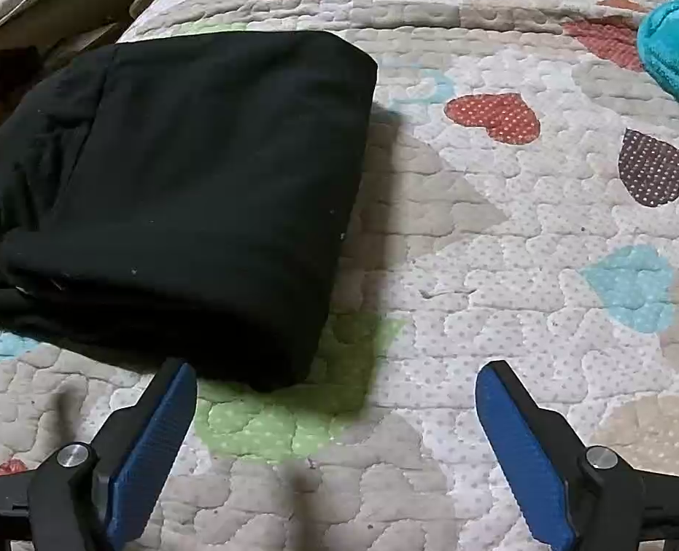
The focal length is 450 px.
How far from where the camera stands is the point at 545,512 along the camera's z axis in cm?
7.3

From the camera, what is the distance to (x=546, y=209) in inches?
8.76

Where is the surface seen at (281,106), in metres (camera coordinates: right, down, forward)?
(-0.027, -0.078, 0.196)

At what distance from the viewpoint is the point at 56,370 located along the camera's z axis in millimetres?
176

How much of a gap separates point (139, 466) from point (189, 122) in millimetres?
159

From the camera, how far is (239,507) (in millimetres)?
143

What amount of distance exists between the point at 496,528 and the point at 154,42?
0.922 feet

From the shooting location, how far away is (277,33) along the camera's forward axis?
0.716ft

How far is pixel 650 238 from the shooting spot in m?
0.206

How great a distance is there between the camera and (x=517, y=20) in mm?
320

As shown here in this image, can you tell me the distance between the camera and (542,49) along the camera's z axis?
0.312 metres

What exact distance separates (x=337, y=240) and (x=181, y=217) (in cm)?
6.0

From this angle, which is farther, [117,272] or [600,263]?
[600,263]

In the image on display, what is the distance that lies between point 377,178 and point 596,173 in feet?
0.447

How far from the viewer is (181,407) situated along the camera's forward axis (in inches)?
4.25

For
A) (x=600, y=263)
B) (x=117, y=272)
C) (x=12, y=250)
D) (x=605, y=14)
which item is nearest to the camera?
(x=117, y=272)

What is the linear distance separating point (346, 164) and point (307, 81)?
5.3 cm

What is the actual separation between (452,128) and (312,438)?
0.662 feet

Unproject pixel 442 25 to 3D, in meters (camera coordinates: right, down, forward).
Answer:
(0.089, -0.211, 0.332)

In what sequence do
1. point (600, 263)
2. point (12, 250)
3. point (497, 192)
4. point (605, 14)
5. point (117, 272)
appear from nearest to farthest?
1. point (117, 272)
2. point (12, 250)
3. point (600, 263)
4. point (497, 192)
5. point (605, 14)

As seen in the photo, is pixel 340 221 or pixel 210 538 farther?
pixel 340 221

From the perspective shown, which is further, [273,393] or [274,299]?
[273,393]

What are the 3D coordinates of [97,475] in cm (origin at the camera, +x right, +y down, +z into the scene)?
(-4.6, 4.0, 7.1)
